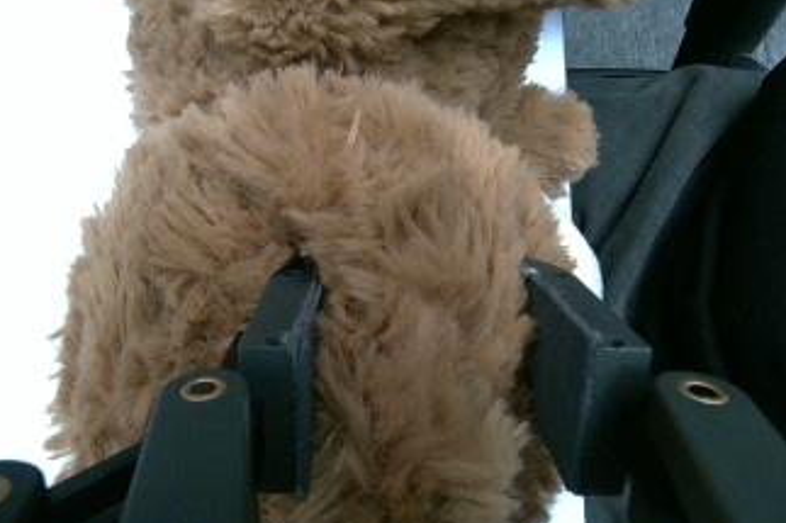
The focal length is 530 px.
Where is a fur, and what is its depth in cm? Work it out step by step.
Position in the image: (393, 217)
Endpoints: (104, 207), (517, 275)
Size in pixels = sqrt((517 - 104)^2 + (275 - 207)^2) = 419 px
True size: about 7.5 cm
Distance = focal length * true size / size in pixels = 530 * 7.5 / 419 = 9.5 cm
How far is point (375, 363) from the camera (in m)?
0.080
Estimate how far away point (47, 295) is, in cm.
21.0
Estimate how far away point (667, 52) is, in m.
0.949
